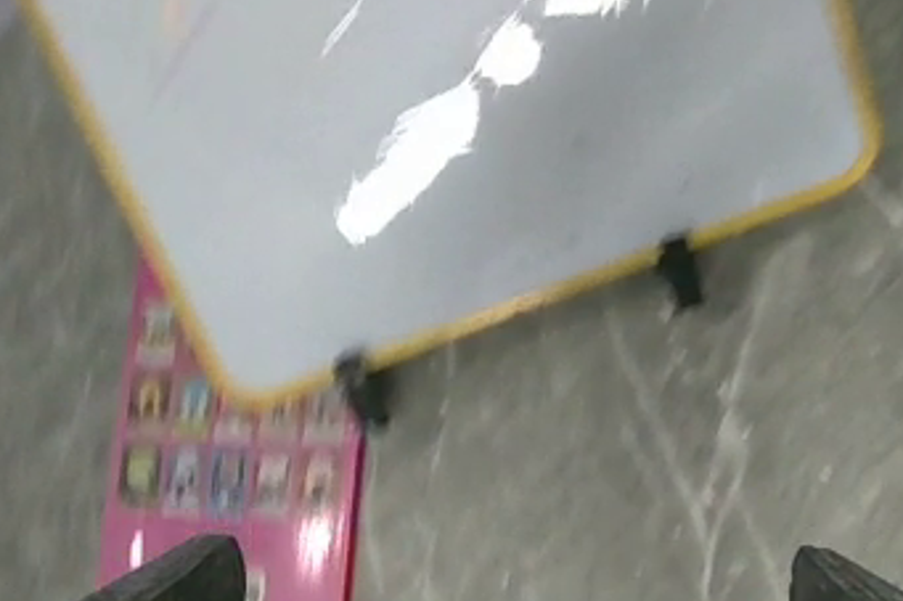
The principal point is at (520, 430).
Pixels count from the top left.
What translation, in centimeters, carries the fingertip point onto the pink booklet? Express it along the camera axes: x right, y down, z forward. (-12.0, 0.4, 33.9)
